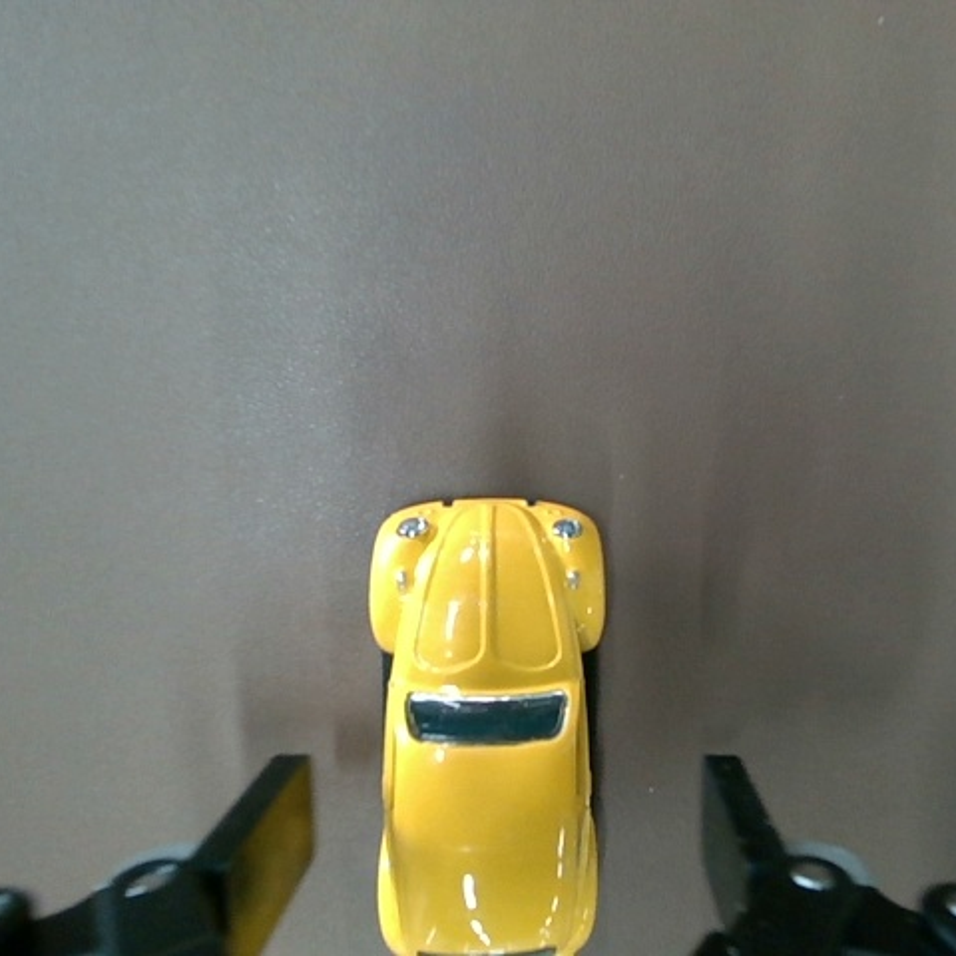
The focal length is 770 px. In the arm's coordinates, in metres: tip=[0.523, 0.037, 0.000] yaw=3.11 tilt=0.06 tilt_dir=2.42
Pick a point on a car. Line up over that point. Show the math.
Car: pixel (490, 739)
Where the gripper would land: (507, 778)
Gap right in the picture ≈ -0.003 m
Gap up in the picture ≈ 0.018 m
Picture right, in the arm's axes = (cos(yaw), sin(yaw)) = (cos(3.11), sin(3.11)) = (-1.000, 0.032)
Picture up, in the arm's axes = (-sin(yaw), cos(yaw)) = (-0.032, -1.000)
Move = gap right × picture right + gap up × picture up = -0.003 × (-1.000, 0.032) + 0.018 × (-0.032, -1.000) = (0.002, -0.018) m
Target = tip + move = (0.523, 0.037) + (0.002, -0.018) = (0.525, 0.019) m
Distance to move = √(0.002² + (-0.018)²) = 0.018 m
Lined up before the move (within 0.02 m)? 0.018 < 0.02, so yes
